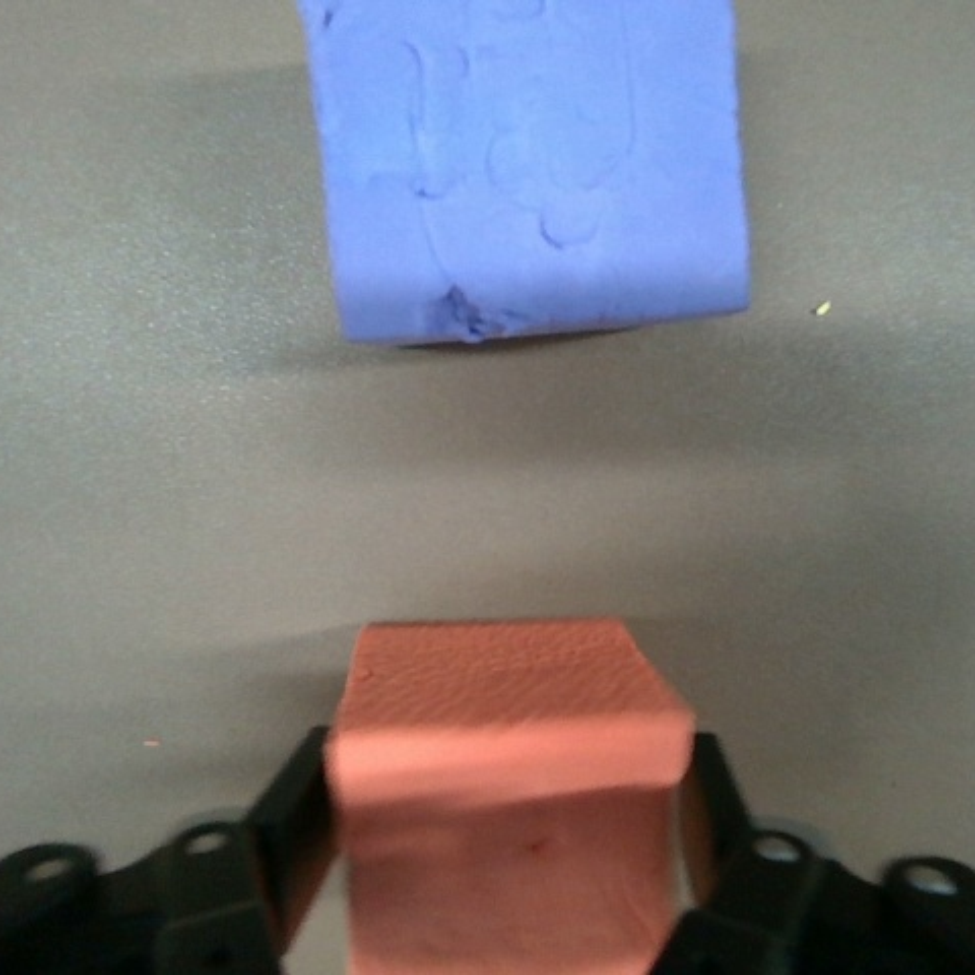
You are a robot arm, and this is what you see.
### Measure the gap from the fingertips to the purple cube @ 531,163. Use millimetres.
122mm

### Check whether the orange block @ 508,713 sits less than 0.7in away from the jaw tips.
no

